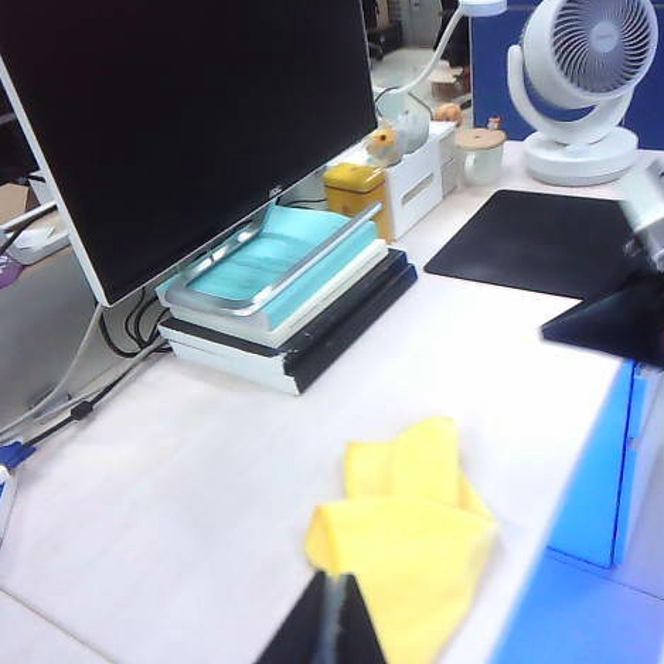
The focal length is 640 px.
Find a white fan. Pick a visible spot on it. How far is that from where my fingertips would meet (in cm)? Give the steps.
Where the fingertips would meet: pixel (334, 583), depth ~ 9.5 cm
White fan: pixel (585, 51), depth ~ 106.9 cm
Forward = object depth - fingertip depth = 106.9 - 9.5 = 97.4 cm
Right of the fingertips ~ 32.0 cm
Down from the fingertips ~ -49.2 cm
Straight-line distance = sqrt(forward**2 + right**2 + down**2) = sqrt(97.4**2 + 32.0**2 + (-49.2)**2) = 113.7 cm
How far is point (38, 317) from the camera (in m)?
0.76
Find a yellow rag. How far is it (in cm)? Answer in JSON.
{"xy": [411, 530], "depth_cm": 54.4}
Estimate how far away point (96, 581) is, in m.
0.58
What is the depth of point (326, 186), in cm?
99.2
